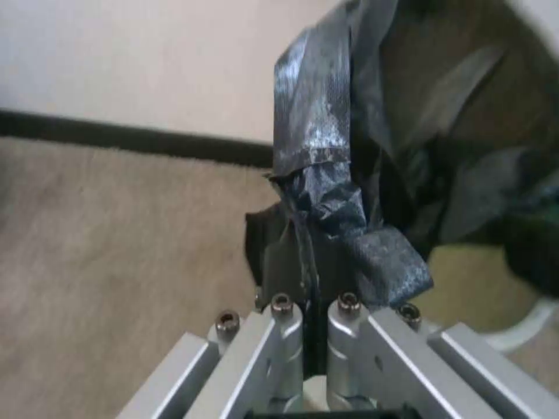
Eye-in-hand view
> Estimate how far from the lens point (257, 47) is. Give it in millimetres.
The depth is 535 millimetres.
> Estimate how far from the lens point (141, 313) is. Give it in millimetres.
The depth is 471 millimetres.
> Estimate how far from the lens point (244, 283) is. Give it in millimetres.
The depth is 526 millimetres.
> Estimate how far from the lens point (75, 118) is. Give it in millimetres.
The depth is 623 millimetres.
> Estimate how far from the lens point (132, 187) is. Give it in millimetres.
The depth is 606 millimetres.
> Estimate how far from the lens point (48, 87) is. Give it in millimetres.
The depth is 579 millimetres.
